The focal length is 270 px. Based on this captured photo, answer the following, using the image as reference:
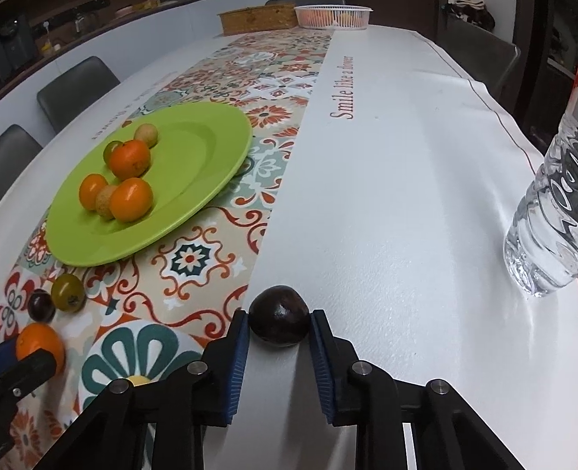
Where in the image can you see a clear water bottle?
[564, 207]

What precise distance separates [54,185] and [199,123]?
0.782ft

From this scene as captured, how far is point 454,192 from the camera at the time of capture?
17.6 centimetres

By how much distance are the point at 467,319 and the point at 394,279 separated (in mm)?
50

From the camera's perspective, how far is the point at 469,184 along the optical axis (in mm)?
180

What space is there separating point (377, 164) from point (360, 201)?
0.151 ft

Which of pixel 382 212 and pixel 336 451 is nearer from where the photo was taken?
pixel 336 451

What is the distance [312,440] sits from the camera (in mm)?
92

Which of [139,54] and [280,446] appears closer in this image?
[280,446]

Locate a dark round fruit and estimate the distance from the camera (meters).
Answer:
(279,315), 0.109 meters

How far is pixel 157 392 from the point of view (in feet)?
0.21

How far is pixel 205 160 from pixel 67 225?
0.14m

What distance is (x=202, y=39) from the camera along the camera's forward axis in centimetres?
79.6

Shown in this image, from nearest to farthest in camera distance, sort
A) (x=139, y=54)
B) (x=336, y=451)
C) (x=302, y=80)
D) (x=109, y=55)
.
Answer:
(x=336, y=451)
(x=302, y=80)
(x=109, y=55)
(x=139, y=54)

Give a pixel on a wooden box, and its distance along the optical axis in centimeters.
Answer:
(257,20), 67.9 centimeters

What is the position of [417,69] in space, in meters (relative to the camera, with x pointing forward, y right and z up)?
(0.363, 0.229, 0.293)

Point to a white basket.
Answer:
(333, 16)

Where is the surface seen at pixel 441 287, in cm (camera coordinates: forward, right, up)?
(13.2, 8.7, -2.9)

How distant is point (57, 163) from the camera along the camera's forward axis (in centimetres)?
30.5

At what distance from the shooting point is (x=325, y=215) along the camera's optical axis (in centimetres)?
17.1

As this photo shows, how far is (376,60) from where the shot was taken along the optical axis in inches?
15.19
